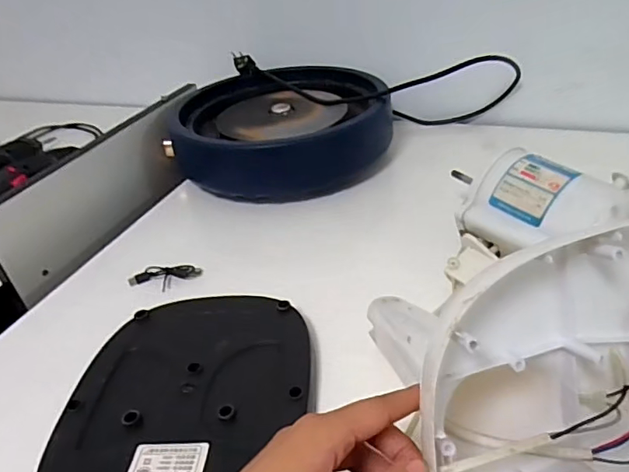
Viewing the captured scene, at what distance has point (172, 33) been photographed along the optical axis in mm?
1704

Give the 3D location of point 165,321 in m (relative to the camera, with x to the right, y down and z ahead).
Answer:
(-0.130, 0.075, 0.465)

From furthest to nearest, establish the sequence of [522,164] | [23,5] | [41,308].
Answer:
[23,5] > [41,308] > [522,164]

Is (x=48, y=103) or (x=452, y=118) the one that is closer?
(x=452, y=118)

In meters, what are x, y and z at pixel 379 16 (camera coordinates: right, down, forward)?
(0.200, -0.676, 1.578)

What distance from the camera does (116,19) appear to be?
5.281 ft

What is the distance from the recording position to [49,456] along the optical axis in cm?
36.9

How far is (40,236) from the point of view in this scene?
612 millimetres

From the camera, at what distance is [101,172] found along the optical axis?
693 mm

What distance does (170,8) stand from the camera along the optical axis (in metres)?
1.696

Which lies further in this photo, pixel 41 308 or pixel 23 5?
pixel 23 5

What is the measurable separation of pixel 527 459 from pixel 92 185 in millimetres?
599

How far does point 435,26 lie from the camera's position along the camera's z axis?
1.218 meters

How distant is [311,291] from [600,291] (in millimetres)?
303

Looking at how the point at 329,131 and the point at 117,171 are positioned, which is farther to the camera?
the point at 117,171

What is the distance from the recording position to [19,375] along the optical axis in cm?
51.3

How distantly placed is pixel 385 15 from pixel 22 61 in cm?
101.9

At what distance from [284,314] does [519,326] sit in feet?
0.793

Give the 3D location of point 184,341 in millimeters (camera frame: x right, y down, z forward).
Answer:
(-107, 88, 438)

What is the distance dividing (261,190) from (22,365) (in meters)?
0.312

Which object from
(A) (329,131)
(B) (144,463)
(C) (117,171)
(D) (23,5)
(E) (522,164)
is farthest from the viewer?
(D) (23,5)

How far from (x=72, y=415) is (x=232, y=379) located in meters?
0.118

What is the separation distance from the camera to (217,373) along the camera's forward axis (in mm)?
415
